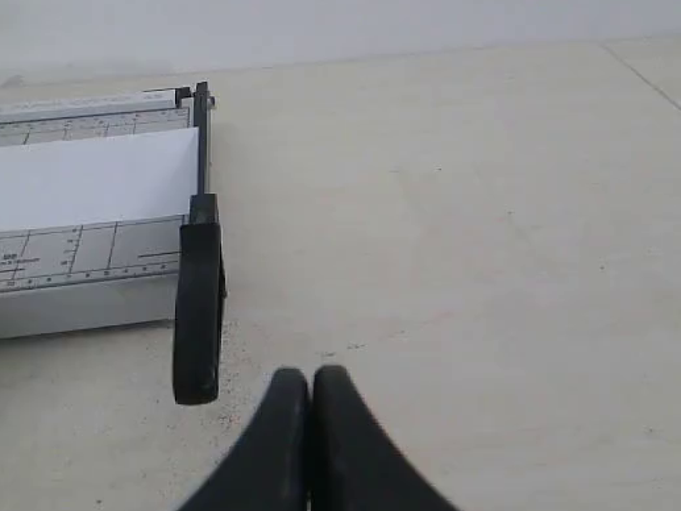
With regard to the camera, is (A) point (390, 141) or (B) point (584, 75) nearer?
(A) point (390, 141)

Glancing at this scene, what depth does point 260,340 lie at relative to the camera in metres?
0.353

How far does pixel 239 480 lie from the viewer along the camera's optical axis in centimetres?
7.9

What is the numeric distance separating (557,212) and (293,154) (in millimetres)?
199

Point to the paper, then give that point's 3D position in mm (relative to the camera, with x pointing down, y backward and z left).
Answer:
(58, 182), at (-47, -414, 182)

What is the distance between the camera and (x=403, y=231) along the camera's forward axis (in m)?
0.425

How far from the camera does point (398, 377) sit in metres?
0.332

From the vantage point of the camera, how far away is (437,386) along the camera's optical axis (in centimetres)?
32.8

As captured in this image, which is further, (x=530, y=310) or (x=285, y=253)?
(x=285, y=253)

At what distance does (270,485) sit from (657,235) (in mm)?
400

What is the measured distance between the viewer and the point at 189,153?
1.436 ft

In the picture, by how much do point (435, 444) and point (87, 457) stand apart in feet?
0.524

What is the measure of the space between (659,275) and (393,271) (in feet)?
0.502

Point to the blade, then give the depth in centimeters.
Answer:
(198, 281), 29.1 centimeters

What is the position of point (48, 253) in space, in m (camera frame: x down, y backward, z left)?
(-0.001, -0.355, 0.162)

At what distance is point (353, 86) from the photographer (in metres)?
0.596

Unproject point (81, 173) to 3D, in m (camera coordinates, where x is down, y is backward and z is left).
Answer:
(-0.054, -0.422, 0.171)

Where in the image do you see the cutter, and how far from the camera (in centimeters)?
(27, 261), 35.0 centimeters

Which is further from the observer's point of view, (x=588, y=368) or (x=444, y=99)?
(x=444, y=99)

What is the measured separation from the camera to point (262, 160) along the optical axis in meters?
0.499
